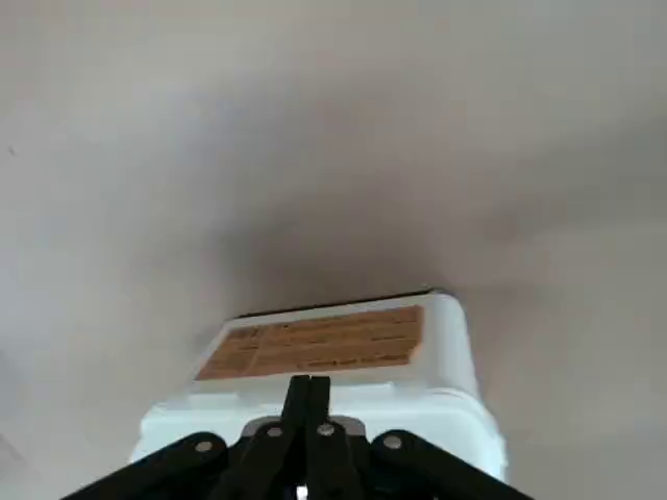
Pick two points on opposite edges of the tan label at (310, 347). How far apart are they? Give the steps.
Real span: about 15.1 cm
Endpoints: (208, 360), (420, 333)
Span in pixels = sqrt((420 - 208)^2 + (360 - 333)^2) = 214 px
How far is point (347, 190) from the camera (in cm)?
27.4
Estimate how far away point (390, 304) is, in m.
0.297
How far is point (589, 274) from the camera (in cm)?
26.6
